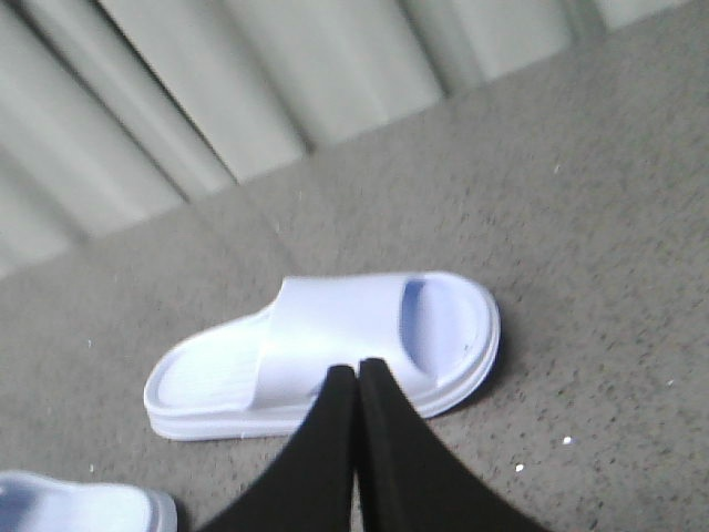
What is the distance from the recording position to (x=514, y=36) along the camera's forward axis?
0.532m

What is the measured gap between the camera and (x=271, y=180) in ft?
1.999

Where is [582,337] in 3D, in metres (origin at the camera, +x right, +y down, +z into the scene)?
(0.115, 0.043, 0.280)

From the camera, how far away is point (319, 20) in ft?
1.771

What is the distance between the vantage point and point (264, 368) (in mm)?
288

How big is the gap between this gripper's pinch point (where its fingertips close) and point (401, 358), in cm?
15.8

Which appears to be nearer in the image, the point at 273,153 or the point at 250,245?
the point at 250,245

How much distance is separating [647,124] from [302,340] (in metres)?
0.283

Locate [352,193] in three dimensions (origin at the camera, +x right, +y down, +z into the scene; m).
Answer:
(-0.006, -0.057, 0.501)

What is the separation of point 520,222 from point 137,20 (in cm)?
42.8

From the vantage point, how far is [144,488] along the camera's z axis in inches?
13.40

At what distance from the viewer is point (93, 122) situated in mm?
616

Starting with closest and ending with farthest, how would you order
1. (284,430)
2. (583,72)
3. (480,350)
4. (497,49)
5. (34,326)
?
1. (480,350)
2. (284,430)
3. (583,72)
4. (497,49)
5. (34,326)

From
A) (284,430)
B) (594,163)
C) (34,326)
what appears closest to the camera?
(284,430)

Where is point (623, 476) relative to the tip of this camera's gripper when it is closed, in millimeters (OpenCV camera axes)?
(107, 59, 107)

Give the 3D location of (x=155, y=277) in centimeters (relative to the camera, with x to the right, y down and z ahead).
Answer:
(-20.7, 2.3, 55.4)

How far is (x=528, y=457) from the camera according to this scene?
24.7 centimetres

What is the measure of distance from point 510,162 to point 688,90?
0.130 meters

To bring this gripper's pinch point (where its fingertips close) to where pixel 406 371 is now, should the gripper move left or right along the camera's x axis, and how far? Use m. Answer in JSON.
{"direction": "right", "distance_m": 0.023}

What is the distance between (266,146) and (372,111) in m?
0.128

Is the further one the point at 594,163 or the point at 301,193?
the point at 301,193

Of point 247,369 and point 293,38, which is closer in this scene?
point 247,369

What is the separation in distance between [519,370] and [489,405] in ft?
0.080

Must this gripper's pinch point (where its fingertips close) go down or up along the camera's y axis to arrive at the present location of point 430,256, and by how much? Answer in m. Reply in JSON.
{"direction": "up", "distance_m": 0.030}

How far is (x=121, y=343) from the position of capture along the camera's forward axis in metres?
0.486

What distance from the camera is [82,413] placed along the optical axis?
430 mm
